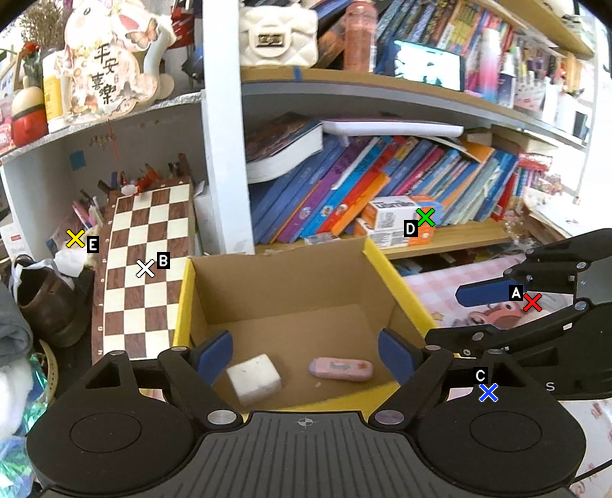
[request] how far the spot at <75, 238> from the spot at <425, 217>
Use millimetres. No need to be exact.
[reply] About 677mm
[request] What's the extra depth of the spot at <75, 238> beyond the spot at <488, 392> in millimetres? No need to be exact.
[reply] About 367mm
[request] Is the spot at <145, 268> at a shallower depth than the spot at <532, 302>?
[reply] Yes
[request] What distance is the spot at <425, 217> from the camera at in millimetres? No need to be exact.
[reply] About 483mm
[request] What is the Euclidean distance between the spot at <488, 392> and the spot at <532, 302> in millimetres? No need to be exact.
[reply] About 496mm
